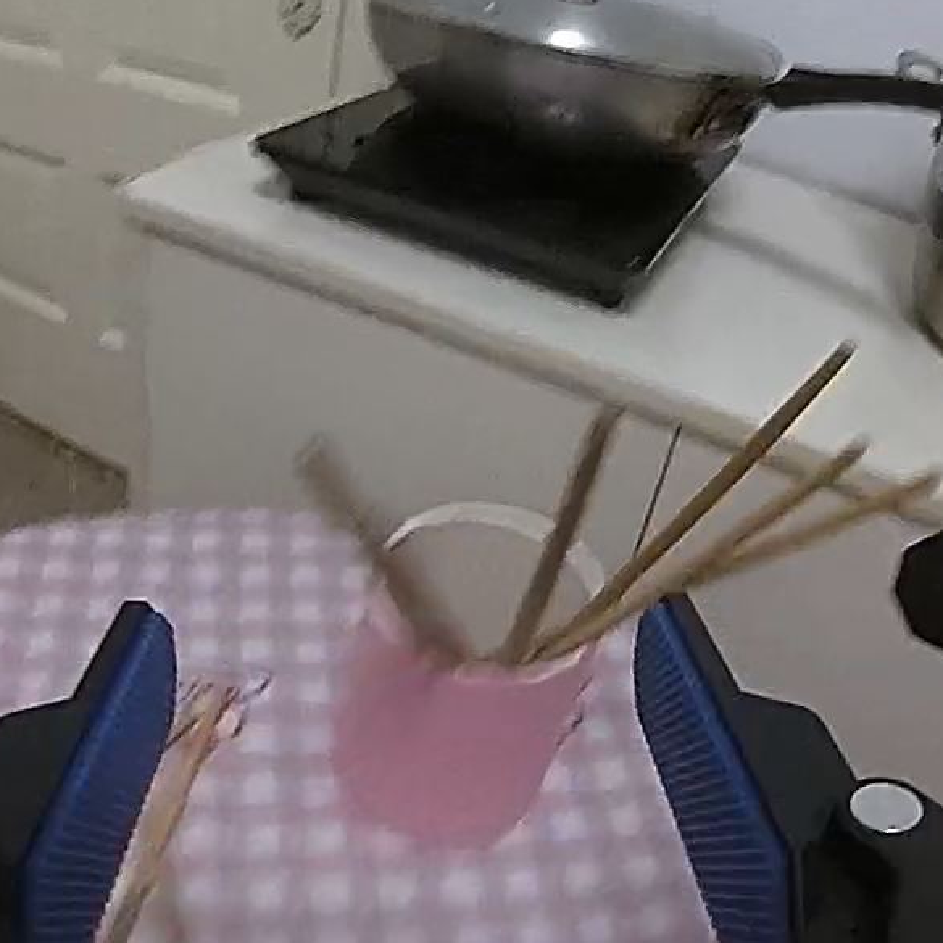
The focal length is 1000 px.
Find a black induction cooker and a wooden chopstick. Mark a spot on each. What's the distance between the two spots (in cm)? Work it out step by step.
Black induction cooker: at (384, 160), depth: about 66.1 cm
Wooden chopstick: at (321, 466), depth: about 66.5 cm
Gap in the image plane: about 20.9 cm
Depth gap = 66.5 - 66.1 = 0.4 cm
Total distance = sqrt(gap in the image plane^2 + depth gap^2) = sqrt(20.9^2 + 0.4^2) = 20.9 cm
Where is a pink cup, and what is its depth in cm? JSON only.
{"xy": [439, 750], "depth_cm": 31.4}
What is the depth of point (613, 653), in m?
0.45
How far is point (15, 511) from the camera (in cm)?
147.8
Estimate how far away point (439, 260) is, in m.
0.63
